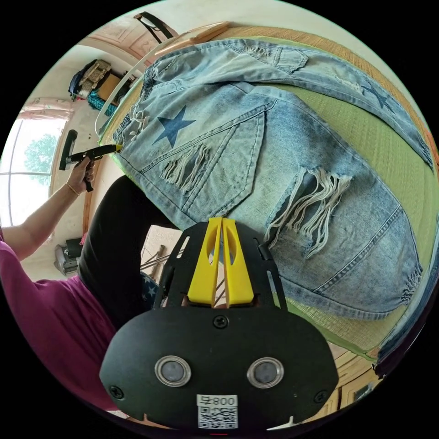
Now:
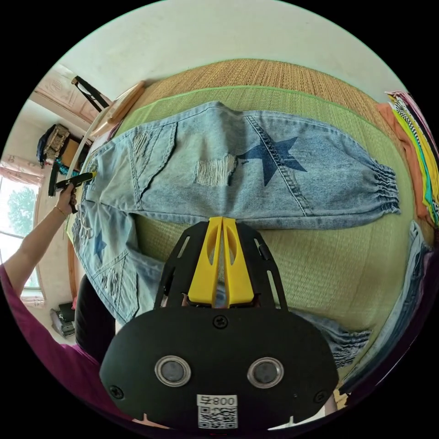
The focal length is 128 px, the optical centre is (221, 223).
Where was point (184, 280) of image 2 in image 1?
on the gripper
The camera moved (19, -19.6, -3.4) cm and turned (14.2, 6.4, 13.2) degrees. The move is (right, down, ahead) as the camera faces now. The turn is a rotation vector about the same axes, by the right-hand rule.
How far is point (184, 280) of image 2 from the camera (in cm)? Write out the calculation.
In image 1: it moves with the camera, so can't triangulate
Estimated depth ≈ 6.6 cm
